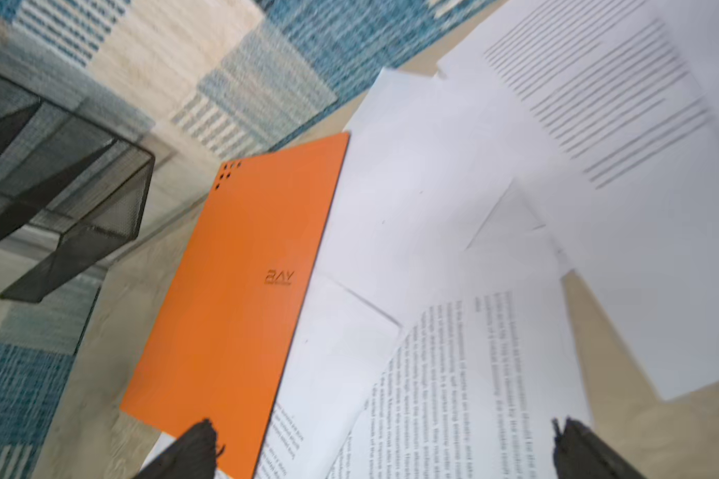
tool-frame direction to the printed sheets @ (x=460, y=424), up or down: down
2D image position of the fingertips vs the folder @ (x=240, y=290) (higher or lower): lower
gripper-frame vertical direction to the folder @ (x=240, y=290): down
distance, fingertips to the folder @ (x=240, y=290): 30.9cm
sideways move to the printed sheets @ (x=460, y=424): right 4.2cm
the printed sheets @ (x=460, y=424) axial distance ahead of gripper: 7.1cm
